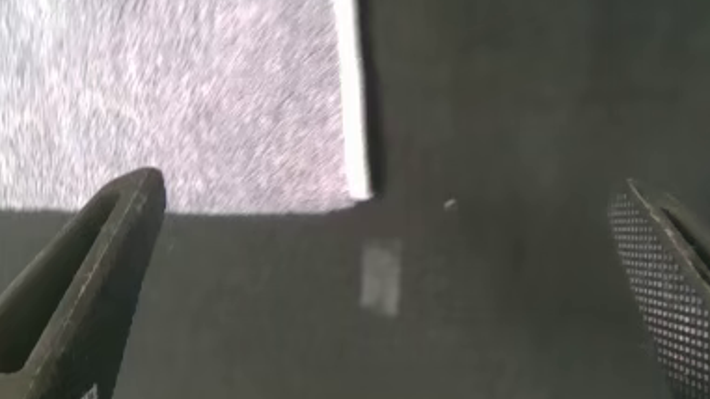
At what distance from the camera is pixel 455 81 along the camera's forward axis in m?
0.20

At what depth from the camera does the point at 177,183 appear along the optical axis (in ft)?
0.73

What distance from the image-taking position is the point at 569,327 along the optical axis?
22.0 centimetres

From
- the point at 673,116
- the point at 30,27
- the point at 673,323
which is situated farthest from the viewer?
the point at 30,27

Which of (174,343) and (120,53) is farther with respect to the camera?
(174,343)

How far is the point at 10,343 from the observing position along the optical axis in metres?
0.08

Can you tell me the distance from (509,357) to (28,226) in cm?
20.7

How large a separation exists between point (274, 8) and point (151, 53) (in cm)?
4.8

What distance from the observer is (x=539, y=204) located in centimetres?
20.9

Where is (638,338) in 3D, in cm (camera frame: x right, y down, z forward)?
(10.1, 5.0, 21.7)

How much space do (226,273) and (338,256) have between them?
48 mm

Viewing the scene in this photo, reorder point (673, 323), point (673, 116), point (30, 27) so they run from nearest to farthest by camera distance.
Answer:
1. point (673, 323)
2. point (673, 116)
3. point (30, 27)

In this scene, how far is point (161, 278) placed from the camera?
0.821ft

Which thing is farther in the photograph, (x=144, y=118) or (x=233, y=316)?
(x=233, y=316)

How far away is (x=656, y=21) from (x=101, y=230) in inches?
6.65

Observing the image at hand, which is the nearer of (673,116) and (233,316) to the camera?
(673,116)

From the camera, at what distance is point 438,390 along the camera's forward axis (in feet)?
0.78

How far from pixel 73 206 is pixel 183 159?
0.05 m

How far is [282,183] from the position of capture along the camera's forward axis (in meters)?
0.22

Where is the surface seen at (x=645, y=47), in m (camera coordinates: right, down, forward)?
(0.089, -0.046, 0.189)

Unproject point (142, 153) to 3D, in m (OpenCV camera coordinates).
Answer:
(-0.079, -0.017, 0.222)

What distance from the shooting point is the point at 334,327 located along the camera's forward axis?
9.42 inches

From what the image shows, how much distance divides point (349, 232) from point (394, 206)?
2.0cm
